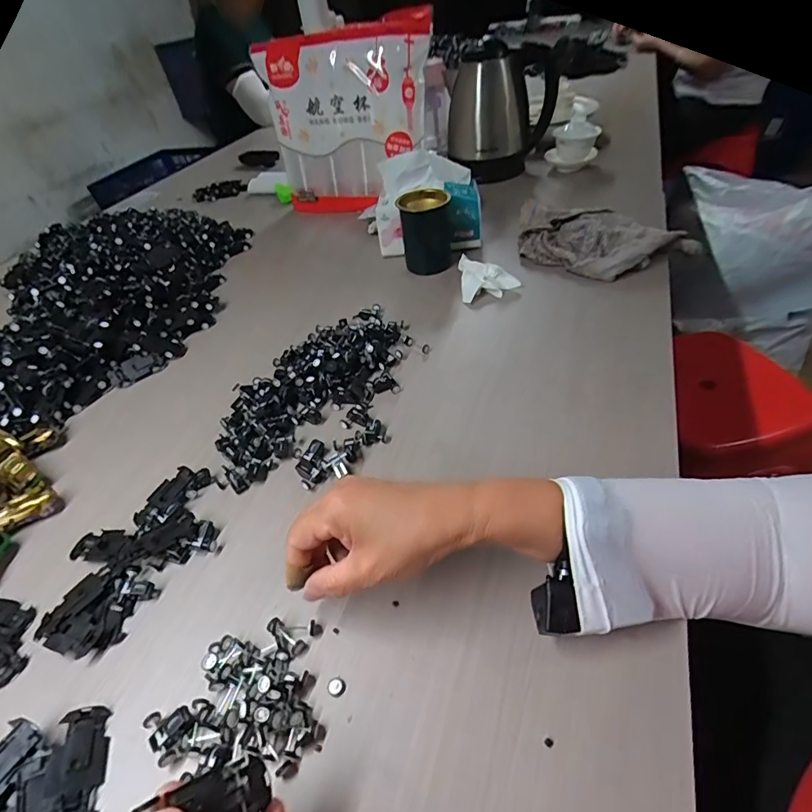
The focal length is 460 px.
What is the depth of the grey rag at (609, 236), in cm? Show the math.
Edge pixels: (521, 223), (702, 249)
True size ≈ 25.7 cm
Apparent size = √((702 − 521)² + (249 − 223)²) = 183 px
Depth = focal length × true size / apparent size = 460 × 25.7 / 183 = 64.6 cm
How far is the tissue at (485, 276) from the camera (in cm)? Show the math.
Edge pixels: (461, 283), (521, 283)
True size ≈ 8.5 cm
Apparent size = 521 − 461 = 60 px
Depth = focal length × true size / apparent size = 460 × 8.5 / 60 = 65.2 cm
